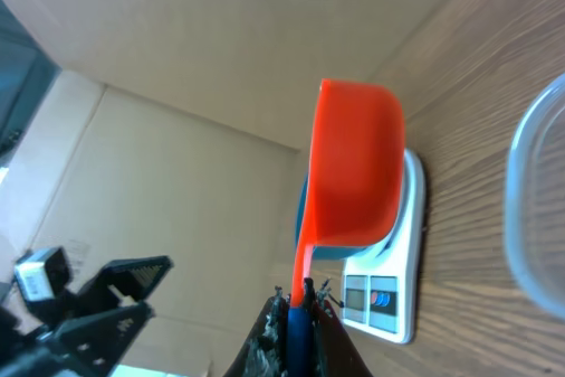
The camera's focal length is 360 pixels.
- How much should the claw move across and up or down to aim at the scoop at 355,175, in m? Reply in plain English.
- The offset is 0.014 m to the right and 0.028 m up.
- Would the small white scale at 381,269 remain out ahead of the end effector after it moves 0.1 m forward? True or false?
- true
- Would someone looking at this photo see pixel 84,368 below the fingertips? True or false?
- True.
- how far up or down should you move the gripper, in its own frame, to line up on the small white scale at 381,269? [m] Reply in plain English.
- The up/down offset of the small white scale at 381,269 from the tool axis, in the end effector's frame, is 0.180 m down.
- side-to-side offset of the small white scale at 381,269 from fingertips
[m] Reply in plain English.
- For the small white scale at 381,269: 0.077 m to the right.
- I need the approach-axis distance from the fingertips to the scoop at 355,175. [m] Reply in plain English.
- 0.030 m along the approach axis.
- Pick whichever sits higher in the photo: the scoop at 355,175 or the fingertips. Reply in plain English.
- The scoop at 355,175 is higher in the photo.
